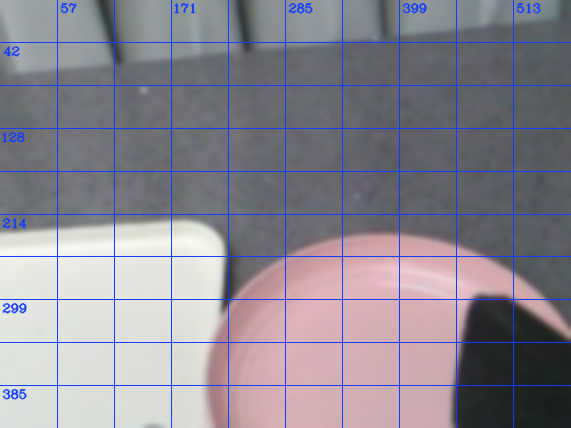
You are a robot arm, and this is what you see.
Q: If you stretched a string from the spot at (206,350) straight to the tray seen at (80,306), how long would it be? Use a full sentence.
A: Measured point to point, the spot at (206,350) and the tray seen at (80,306) are 0.114 meters apart.
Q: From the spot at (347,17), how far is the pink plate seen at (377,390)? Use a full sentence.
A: A string stretched from the spot at (347,17) to the pink plate seen at (377,390) would measure 0.395 meters.
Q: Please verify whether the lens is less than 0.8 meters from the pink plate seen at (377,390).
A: yes
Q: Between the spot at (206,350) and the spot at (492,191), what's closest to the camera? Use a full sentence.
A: From the camera's viewpoint, the closer of the spot at (206,350) and the spot at (492,191) is the spot at (206,350).
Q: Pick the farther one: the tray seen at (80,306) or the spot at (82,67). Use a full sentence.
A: Looking at the tray seen at (80,306) and the spot at (82,67), the one further back is the spot at (82,67).
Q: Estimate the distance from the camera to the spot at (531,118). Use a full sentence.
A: From the lens, the spot at (531,118) is about 0.650 meters away.
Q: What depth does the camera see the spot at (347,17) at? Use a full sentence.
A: From the viewpoint of this photo, the spot at (347,17) is 0.750 meters away.
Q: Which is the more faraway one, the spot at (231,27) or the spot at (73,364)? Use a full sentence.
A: Between the spot at (231,27) and the spot at (73,364), the object deeper in the scene is the spot at (231,27).
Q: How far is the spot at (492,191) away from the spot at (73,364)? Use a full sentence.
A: A string stretched from the spot at (492,191) to the spot at (73,364) would measure 0.306 meters.
